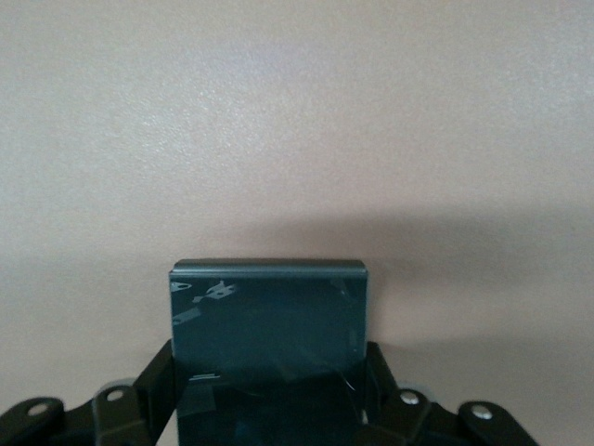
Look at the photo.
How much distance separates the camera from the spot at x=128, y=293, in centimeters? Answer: 15.5cm
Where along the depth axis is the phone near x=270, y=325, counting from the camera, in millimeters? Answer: 132mm
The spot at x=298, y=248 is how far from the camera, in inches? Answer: 5.8in
